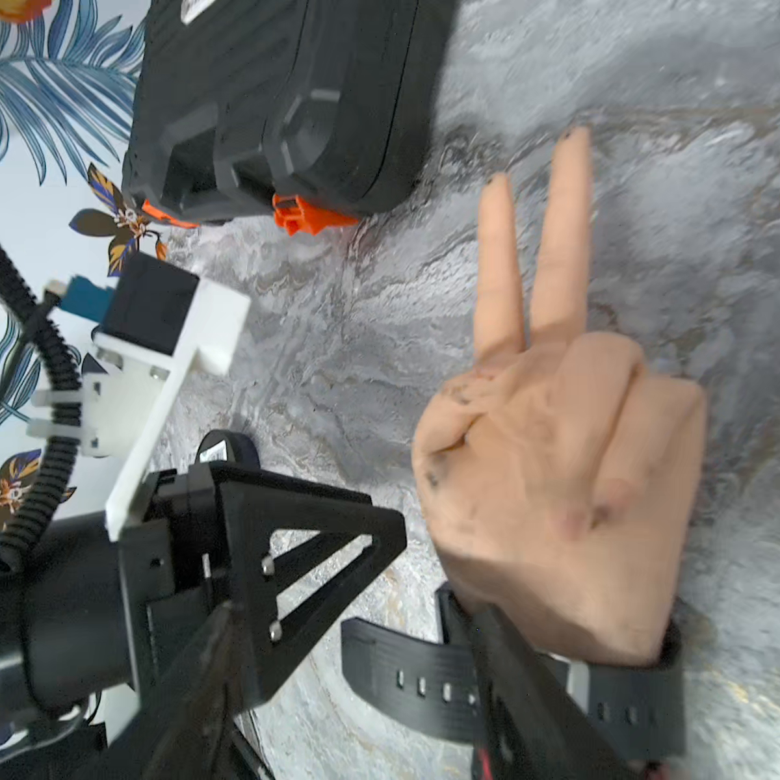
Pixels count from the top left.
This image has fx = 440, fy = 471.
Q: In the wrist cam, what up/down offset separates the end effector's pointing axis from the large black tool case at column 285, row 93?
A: Up by 112mm.
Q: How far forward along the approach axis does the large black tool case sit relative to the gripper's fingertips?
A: Approx. 205mm.
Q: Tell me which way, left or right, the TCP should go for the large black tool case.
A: Left.
